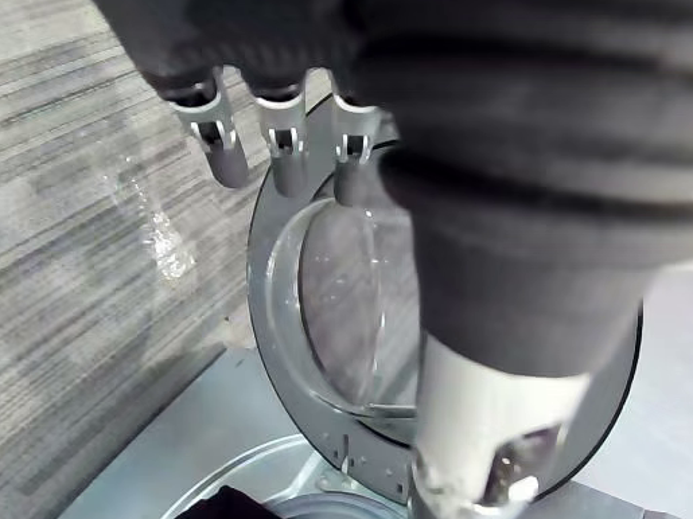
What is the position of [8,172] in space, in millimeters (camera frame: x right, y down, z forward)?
(-408, -105, 491)

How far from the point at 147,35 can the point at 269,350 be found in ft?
1.419

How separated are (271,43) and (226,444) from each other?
576 millimetres

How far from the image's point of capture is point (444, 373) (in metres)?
0.080

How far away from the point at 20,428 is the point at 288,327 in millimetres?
392

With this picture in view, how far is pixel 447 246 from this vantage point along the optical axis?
0.210 ft

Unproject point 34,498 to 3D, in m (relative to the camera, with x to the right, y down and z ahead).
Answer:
(-0.418, 0.320, 0.540)

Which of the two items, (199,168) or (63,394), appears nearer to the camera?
(63,394)

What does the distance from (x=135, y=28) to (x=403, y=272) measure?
11.56 inches

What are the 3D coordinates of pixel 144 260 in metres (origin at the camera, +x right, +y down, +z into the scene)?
(-0.308, 0.001, 0.620)

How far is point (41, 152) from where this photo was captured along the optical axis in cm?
51.3

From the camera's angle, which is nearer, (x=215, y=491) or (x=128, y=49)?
(x=128, y=49)

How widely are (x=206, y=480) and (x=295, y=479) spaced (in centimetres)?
11.9

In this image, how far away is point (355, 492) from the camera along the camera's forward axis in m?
0.440

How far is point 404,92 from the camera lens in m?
0.056

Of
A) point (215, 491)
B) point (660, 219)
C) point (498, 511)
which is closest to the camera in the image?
point (660, 219)

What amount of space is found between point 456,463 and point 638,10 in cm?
8.6

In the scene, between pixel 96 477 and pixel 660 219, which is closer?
pixel 660 219

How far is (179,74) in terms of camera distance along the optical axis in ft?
0.256

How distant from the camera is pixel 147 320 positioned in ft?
2.074

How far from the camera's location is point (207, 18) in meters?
0.063

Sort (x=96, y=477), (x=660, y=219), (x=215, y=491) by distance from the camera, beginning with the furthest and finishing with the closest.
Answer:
(x=96, y=477) > (x=215, y=491) > (x=660, y=219)

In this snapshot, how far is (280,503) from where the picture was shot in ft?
1.529
